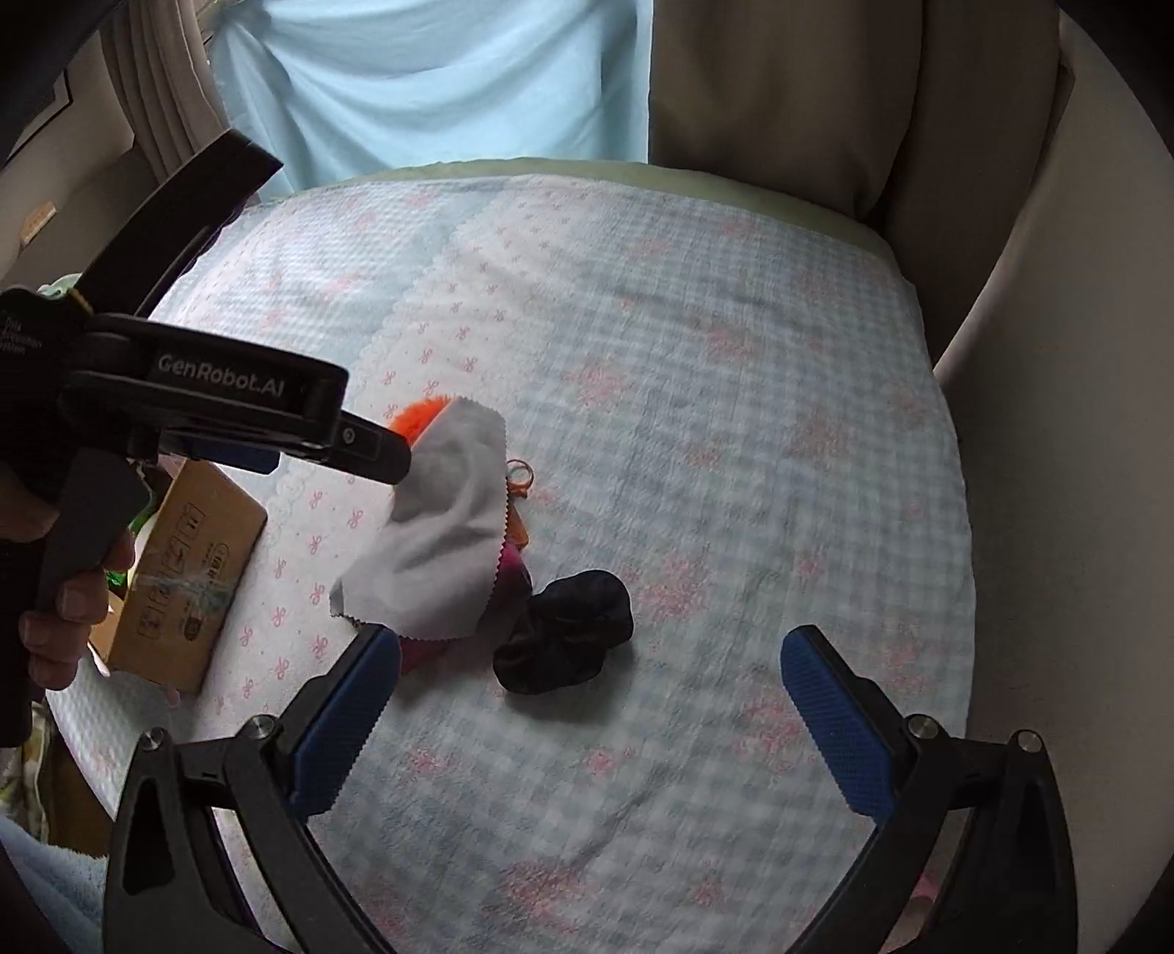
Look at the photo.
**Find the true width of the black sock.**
51 millimeters.

